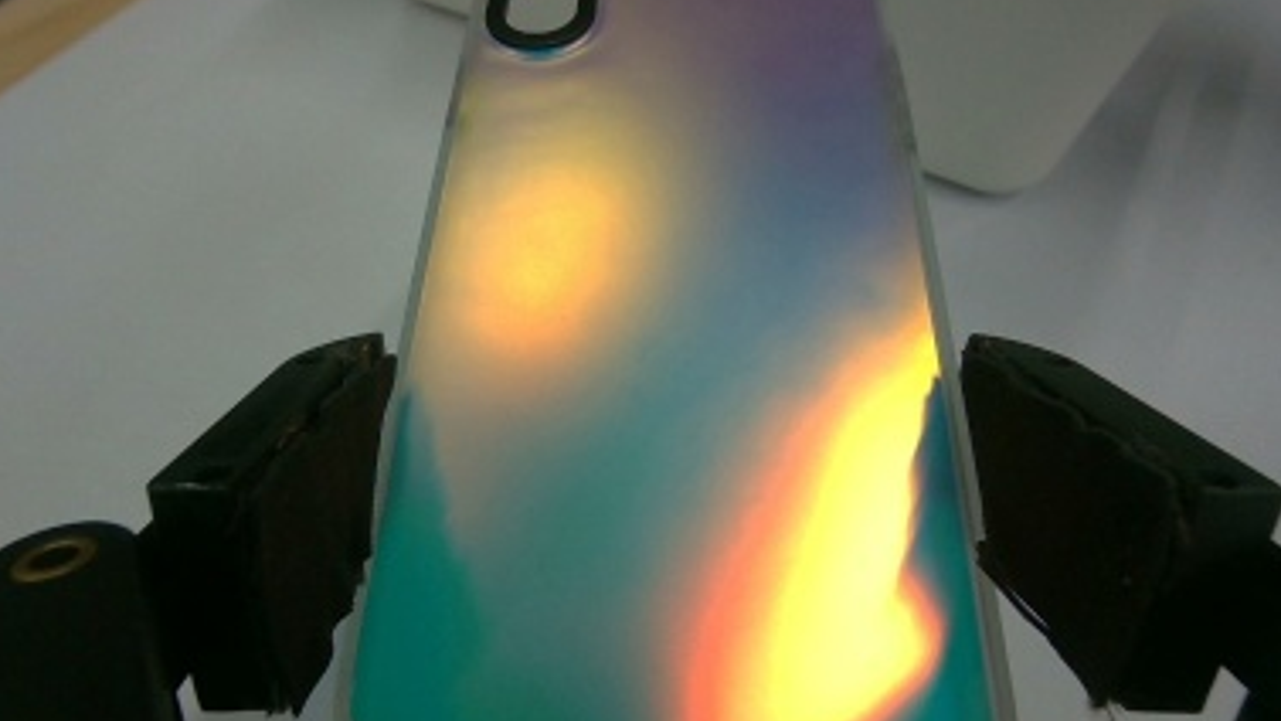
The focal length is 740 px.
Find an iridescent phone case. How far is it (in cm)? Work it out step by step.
Location: (681, 389)
Endpoints: (402, 353), (949, 353)
Size in the image = 949 - 402 = 547 px
Actual size ~ 6.4 cm
Depth = focal length * actual size / size in the image = 740 * 6.4 / 547 = 8.7 cm
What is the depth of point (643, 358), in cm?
8.4
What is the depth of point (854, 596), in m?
0.073
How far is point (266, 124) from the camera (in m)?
0.282
